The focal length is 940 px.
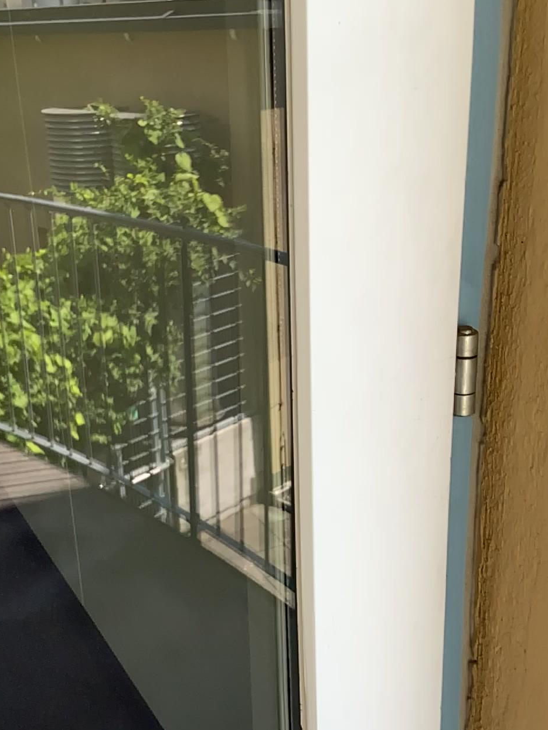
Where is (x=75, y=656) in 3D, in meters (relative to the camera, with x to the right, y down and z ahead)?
(-0.53, 0.79, 2.50)

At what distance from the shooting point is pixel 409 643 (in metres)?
0.76

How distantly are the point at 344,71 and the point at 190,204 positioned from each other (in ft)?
3.02

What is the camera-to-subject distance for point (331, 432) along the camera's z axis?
0.67m

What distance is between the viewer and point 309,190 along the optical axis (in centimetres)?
61

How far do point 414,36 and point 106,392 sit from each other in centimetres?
147

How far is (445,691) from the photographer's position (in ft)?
2.79

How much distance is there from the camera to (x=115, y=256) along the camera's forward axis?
1.81 meters

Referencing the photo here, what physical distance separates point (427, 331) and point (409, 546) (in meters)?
0.17

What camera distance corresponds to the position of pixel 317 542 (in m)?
0.69

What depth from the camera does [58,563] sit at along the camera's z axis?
8.69ft

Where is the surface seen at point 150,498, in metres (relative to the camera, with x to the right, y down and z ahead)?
(-0.26, 0.28, 1.97)

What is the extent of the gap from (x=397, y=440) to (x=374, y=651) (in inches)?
7.1

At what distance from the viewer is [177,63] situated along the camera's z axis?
4.83 feet

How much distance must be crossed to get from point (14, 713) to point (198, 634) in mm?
740

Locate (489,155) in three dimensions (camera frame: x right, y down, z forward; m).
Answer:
(0.15, -0.15, 0.67)

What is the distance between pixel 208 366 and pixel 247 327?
1.36 feet

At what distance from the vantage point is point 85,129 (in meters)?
1.90
